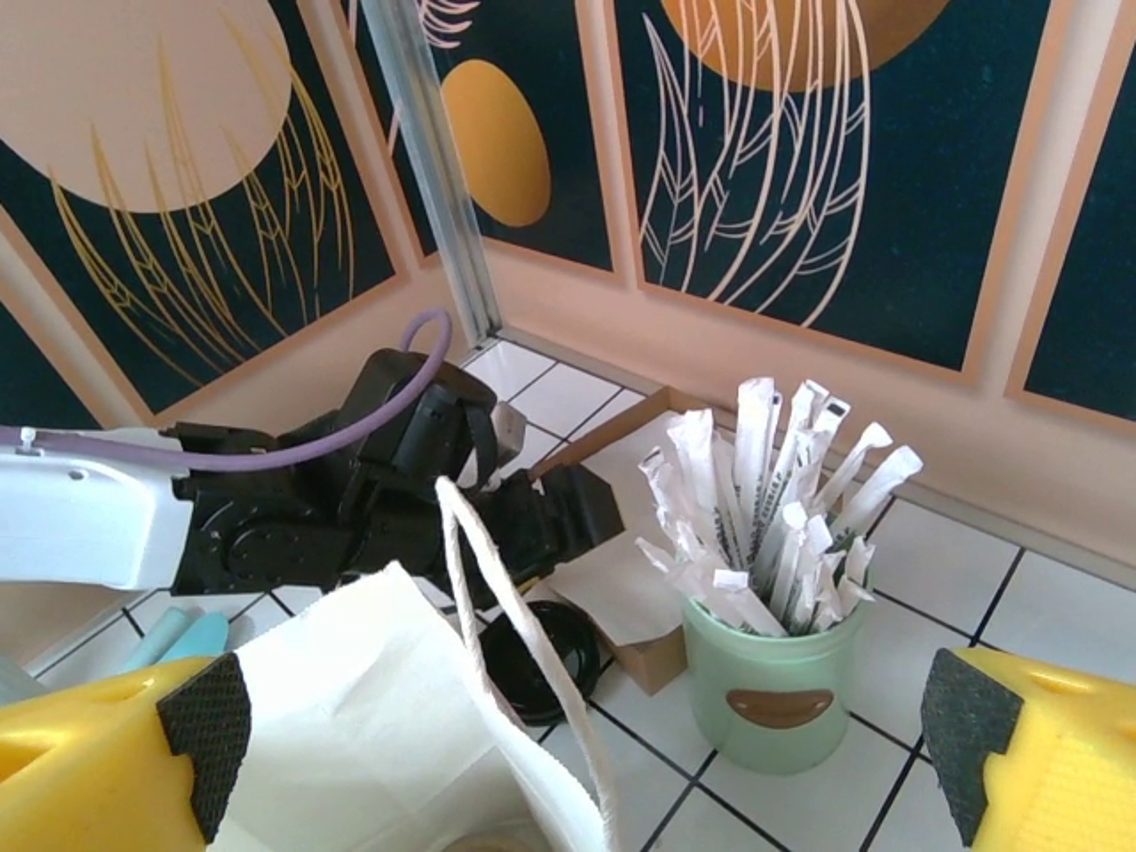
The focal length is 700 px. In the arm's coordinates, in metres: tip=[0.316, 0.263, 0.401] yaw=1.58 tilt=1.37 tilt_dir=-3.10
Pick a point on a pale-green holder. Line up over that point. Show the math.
Pale-green holder: pixel (781, 710)
Spot straight below the gripper: below the picture
Error right in the picture ~ 0.068 m
Error up in the picture ~ 0.160 m
Picture right, in the arm's axes = (cos(yaw), sin(yaw)) = (cos(1.58), sin(1.58)) = (-0.009, 1.000)
Picture up, in the arm's axes = (-sin(yaw), cos(yaw)) = (-1.000, -0.009)
Move = error right * picture right + error up * picture up = 0.068 * (-0.009, 1.000) + 0.160 * (-1.000, -0.009) = (-0.161, 0.067) m
New position = tip + move = (0.316, 0.263) + (-0.161, 0.067) = (0.155, 0.330) m
Length of the move = sqrt((-0.161)**2 + 0.067**2) = 0.174 m
Lined up before the move (within 0.02 m)? 0.174 >= 0.02, so no
